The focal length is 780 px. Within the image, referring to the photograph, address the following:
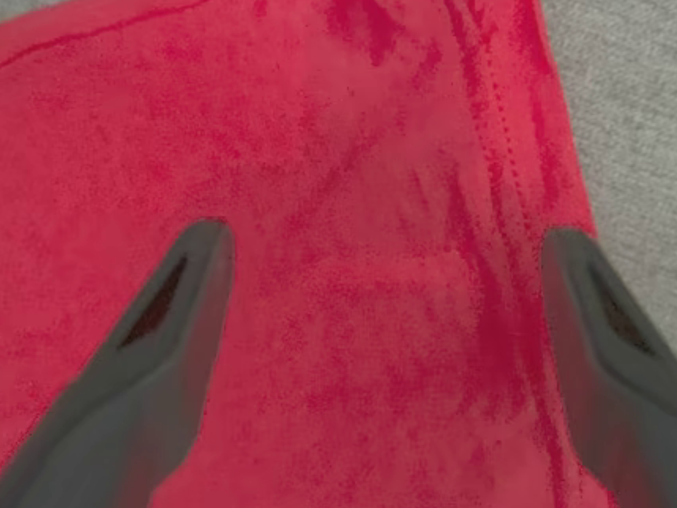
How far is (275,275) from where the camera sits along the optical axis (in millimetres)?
156

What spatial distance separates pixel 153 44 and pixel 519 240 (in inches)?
3.17

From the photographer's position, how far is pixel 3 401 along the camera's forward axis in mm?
170

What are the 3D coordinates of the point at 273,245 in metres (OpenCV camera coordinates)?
(-0.013, -0.002, 0.155)

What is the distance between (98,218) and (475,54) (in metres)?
0.082

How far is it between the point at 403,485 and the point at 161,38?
10.1 centimetres

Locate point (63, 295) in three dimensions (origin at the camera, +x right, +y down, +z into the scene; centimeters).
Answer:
(-5.7, 0.8, 16.3)

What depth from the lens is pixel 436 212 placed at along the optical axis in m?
0.148

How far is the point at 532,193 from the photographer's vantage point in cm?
14.6

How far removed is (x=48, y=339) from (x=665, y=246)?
12.8 cm

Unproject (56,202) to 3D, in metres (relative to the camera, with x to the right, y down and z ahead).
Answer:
(-0.058, -0.011, 0.159)

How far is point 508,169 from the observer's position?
0.474 feet

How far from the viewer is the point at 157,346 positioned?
0.088 metres

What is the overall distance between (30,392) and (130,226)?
0.043 metres

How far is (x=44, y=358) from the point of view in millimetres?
167

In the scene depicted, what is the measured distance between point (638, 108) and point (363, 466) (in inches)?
3.54

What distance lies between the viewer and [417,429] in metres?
0.158

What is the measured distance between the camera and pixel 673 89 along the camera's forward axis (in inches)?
5.77
